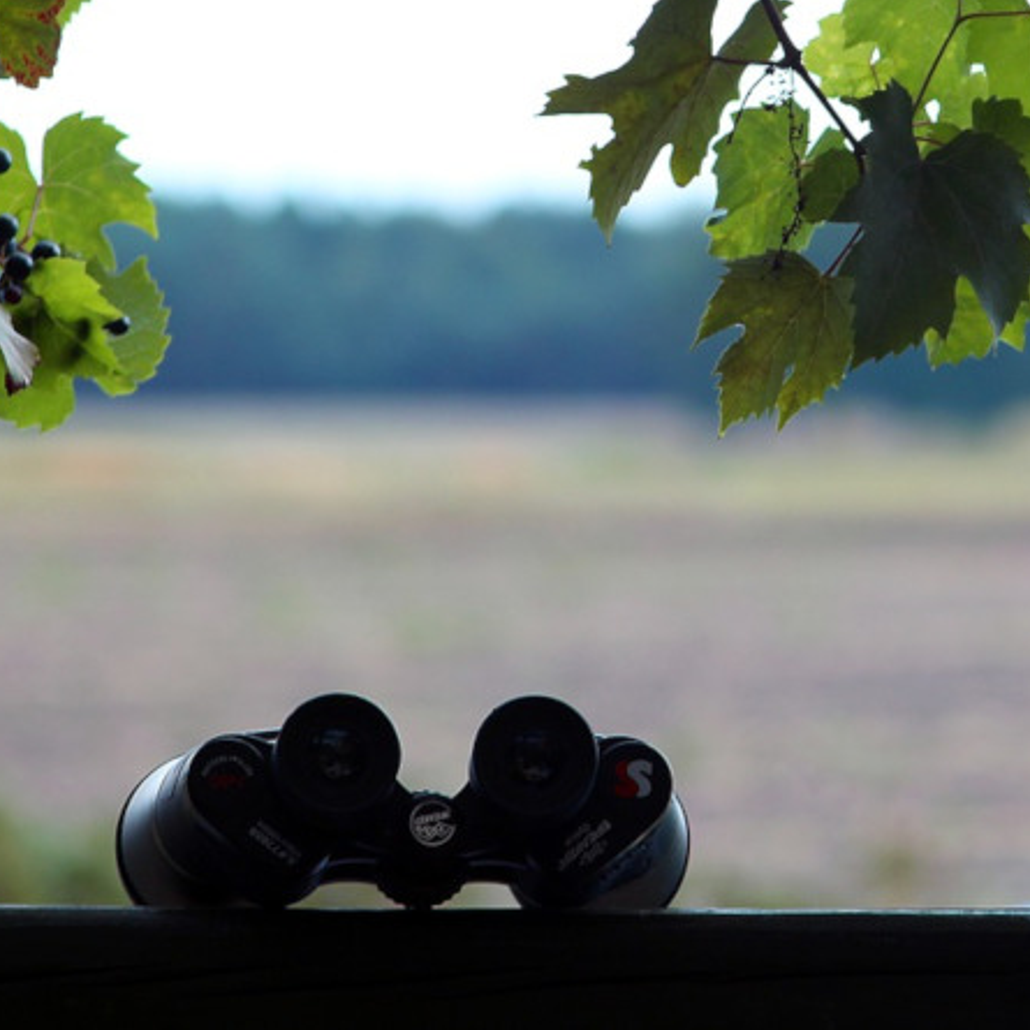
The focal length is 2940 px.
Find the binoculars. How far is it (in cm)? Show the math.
Position in the image: (396, 832)
Opposite edges: (119, 818), (679, 813)
Size in the image = √((679 − 119)² + (818 − 813)²) = 560 px
Physical size ≈ 19.1 cm
Depth = focal length × physical size / size in the image = 2940 × 19.1 / 560 = 100.3 cm
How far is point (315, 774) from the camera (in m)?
0.993
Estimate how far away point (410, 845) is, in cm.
99.9
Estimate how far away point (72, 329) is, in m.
1.053
